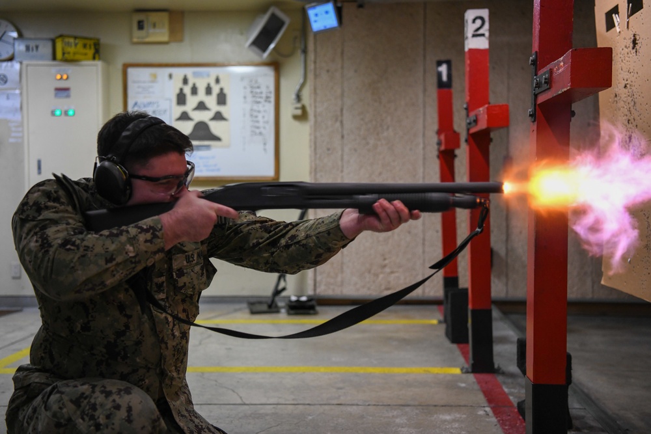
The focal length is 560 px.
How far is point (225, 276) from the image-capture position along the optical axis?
21.3 ft

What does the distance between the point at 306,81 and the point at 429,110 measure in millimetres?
1418

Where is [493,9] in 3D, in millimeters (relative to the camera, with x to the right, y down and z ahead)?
(1817, -2242, 6098)

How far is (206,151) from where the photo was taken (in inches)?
252

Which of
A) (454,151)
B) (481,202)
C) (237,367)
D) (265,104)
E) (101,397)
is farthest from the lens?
(265,104)

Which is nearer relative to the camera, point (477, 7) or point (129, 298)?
point (129, 298)

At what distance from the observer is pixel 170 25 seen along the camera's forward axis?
638 cm

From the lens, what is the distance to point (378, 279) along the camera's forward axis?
632cm

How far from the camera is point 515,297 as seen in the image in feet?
20.0

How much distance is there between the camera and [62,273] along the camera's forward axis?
5.39ft

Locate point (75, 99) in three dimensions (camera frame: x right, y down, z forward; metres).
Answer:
(-2.79, -1.31, 6.31)

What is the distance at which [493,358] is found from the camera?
3875 millimetres

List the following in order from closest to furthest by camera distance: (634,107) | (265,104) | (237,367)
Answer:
(634,107) < (237,367) < (265,104)

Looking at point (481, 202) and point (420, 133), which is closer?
point (481, 202)

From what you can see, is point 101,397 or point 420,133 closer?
point 101,397

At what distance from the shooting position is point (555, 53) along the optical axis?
220cm

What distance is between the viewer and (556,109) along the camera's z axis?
7.11 ft

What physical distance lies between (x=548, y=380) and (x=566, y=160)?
0.87m

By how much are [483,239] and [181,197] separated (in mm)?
2619

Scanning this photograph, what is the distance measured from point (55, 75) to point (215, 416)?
4850 millimetres

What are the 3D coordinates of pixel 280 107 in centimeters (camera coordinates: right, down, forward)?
(-50, -124, 639)

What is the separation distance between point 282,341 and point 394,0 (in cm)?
377

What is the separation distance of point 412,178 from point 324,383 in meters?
3.20
